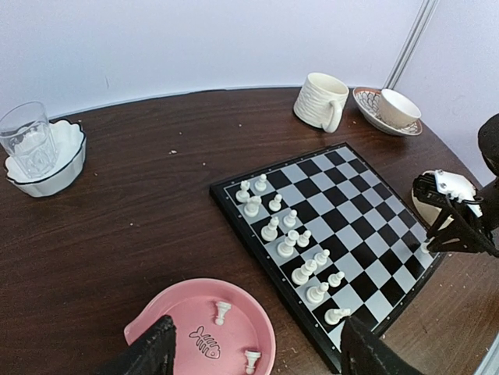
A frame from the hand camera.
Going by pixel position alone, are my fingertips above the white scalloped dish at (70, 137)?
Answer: no
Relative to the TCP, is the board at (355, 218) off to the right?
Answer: yes
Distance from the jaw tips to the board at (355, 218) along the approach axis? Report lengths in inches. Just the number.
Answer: 9.9
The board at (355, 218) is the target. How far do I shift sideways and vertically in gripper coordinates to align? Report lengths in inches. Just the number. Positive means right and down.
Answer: 5.5, 3.6
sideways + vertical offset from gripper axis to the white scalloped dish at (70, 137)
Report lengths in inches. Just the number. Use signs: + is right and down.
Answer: -11.8, -1.2
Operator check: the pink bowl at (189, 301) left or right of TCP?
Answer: left
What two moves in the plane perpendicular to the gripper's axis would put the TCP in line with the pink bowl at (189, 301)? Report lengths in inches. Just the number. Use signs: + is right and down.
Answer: -2.8, 4.6
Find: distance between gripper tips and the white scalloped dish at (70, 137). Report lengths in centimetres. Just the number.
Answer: 41.2
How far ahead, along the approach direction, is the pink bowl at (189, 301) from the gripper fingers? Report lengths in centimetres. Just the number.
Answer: 12.0
